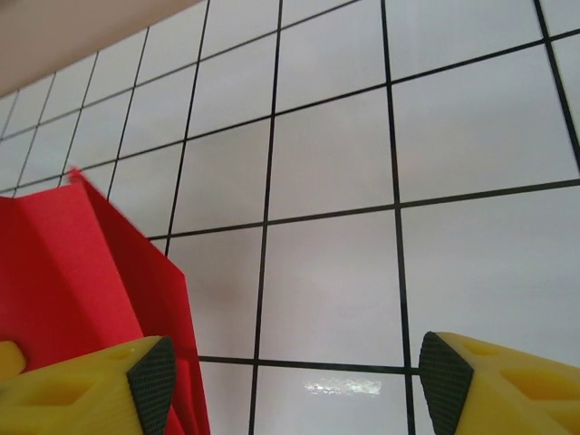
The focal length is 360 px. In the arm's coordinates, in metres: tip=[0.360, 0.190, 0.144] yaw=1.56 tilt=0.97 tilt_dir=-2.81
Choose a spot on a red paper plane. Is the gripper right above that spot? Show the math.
Red paper plane: at (82, 272)
Spot straight below the gripper: (403, 368)
Error right in the image ~ -0.109 m
Error up in the image ~ 0.039 m
Image right, in the arm's axes = (cos(yaw), sin(yaw)) = (cos(1.56), sin(1.56)) = (0.011, 1.000)
Image up, in the arm's axes = (-sin(yaw), cos(yaw)) = (-1.000, 0.011)
Move = error right * image right + error up * image up = -0.109 * (0.011, 1.000) + 0.039 * (-1.000, 0.011) = (-0.040, -0.109) m
New position = tip + move = (0.360, 0.190) + (-0.040, -0.109) = (0.320, 0.081) m
Length of the move = sqrt((-0.040)**2 + (-0.109)**2) = 0.116 m
Lined up (within 0.02 m)? 0.116 >= 0.02, so no
